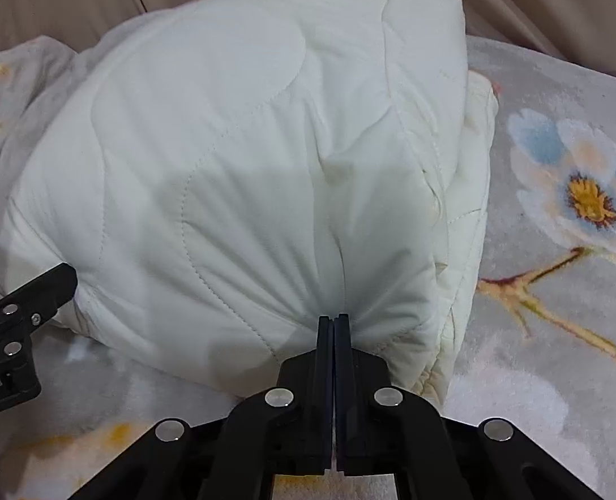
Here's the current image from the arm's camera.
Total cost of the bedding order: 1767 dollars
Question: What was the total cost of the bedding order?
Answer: 1767 dollars

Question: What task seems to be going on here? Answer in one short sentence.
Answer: A gripper seems to be handling or folding a soft white quilted item.

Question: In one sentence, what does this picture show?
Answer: A bulky white quilted fabric item lies on a grey cloth with a floral print, with black gripper jaws in front of it.

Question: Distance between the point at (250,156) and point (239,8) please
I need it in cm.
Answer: ~9.8 centimeters

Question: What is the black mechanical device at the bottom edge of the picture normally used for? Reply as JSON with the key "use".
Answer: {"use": "gripping and holding objects"}

